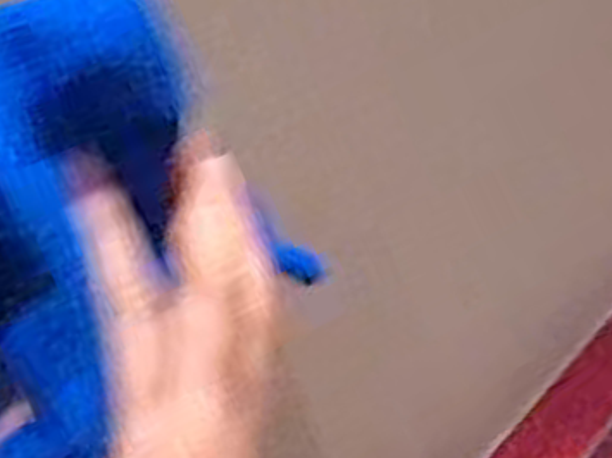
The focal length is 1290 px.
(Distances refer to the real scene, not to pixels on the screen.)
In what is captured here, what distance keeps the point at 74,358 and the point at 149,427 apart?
0.026 meters

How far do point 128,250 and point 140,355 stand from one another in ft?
0.085

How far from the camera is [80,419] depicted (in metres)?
0.310

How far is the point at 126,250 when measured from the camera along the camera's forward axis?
326 millimetres

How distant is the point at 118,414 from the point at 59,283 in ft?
0.113

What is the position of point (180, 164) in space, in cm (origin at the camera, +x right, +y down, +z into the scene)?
(-3.2, -1.7, 34.2)

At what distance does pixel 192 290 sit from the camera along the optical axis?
34.0cm

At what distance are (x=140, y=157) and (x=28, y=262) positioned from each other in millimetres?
41

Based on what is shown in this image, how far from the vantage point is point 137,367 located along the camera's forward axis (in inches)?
12.68

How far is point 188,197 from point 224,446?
0.065 m

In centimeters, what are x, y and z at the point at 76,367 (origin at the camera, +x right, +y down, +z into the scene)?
(-5.3, 3.2, 31.1)

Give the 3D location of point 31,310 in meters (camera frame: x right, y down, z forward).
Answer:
(-0.062, 0.019, 0.307)

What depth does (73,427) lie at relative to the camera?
309mm

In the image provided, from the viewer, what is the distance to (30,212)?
1.006ft

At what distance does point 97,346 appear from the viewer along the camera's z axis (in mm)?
314

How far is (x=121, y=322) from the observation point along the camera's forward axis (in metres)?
0.322

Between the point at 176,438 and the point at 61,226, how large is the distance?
60mm

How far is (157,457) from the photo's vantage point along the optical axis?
321 mm
